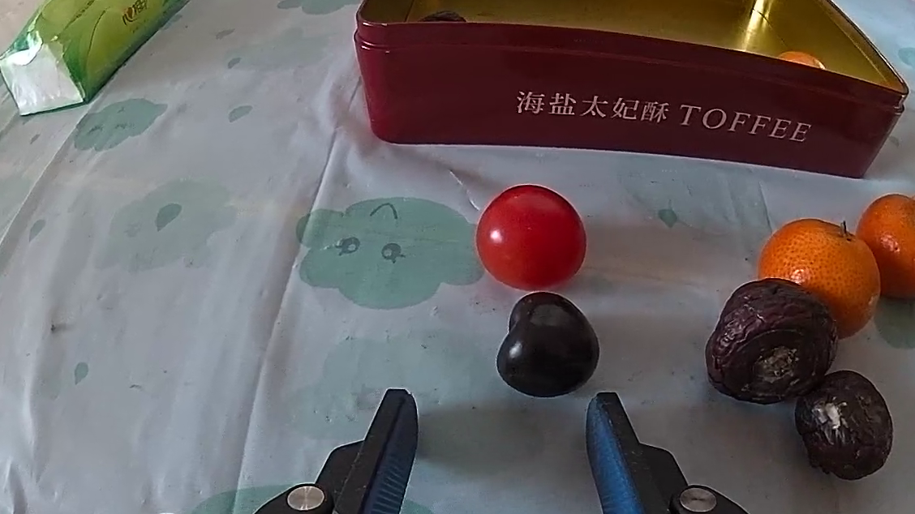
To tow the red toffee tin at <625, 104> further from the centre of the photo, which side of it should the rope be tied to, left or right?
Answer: right
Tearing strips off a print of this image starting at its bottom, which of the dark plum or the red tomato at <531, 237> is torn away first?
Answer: the dark plum
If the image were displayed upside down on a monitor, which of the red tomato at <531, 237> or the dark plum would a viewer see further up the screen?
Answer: the dark plum
